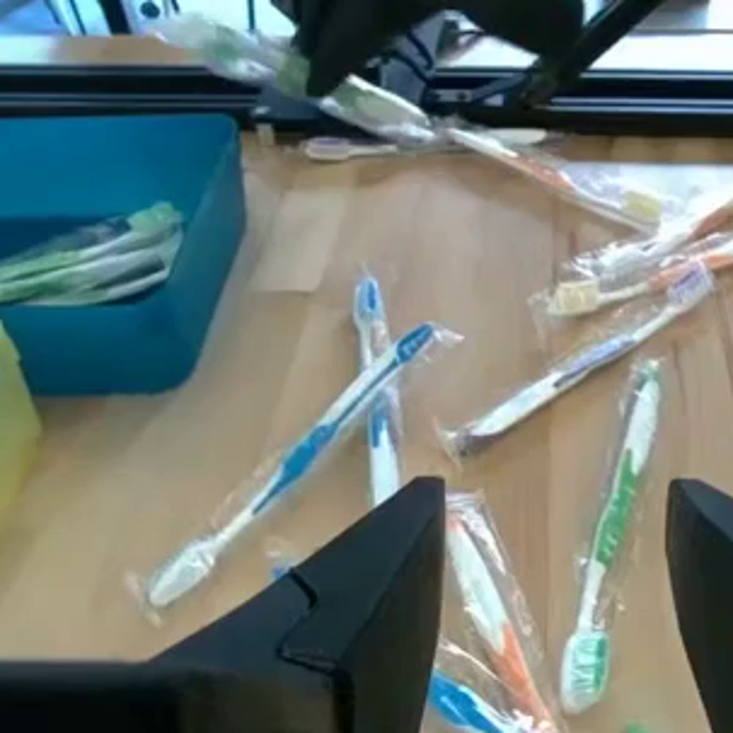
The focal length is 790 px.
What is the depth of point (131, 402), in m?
0.411
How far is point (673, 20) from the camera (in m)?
2.781
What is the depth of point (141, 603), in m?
0.329
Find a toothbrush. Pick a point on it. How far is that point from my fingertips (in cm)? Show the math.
Where the fingertips would meet: pixel (553, 512), depth ≈ 11.0 cm
Toothbrush: pixel (187, 569), depth ≈ 33.3 cm
Forward = object depth − fingertip depth = 33.3 − 11.0 = 22.3 cm
Right of the fingertips ≈ -13.5 cm
Down from the fingertips ≈ 6.4 cm
Distance = √(forward² + right² + down²) = √(22.3² + (-13.5)² + 6.4²) = 26.8 cm
